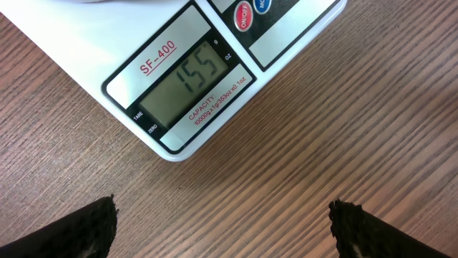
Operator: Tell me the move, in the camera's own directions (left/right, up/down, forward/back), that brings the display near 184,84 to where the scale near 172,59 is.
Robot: left: 0.6 cm, up: 1.3 cm, back: 0.5 cm
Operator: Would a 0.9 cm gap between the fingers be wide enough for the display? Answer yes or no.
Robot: no
